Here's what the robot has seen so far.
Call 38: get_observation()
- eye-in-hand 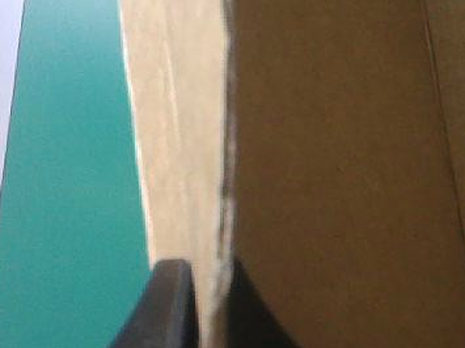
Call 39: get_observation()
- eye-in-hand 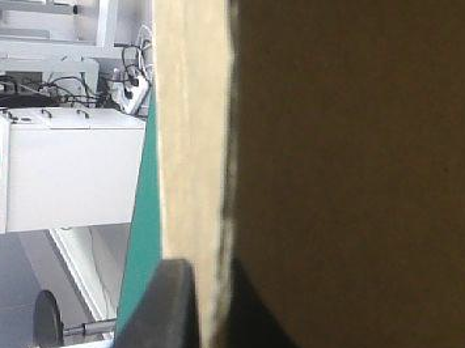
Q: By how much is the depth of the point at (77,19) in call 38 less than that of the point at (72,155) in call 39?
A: 178.9 centimeters
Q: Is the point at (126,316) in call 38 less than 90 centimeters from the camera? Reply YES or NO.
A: YES
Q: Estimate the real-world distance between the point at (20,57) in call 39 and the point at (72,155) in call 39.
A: About 66.2 centimeters
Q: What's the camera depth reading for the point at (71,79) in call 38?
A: About 44.2 centimeters
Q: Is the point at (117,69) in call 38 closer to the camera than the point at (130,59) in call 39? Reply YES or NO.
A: YES
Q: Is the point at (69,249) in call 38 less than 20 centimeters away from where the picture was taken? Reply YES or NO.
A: NO
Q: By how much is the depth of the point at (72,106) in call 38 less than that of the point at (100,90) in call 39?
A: 226.2 centimeters
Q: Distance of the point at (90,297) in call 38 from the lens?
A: About 44.1 centimeters
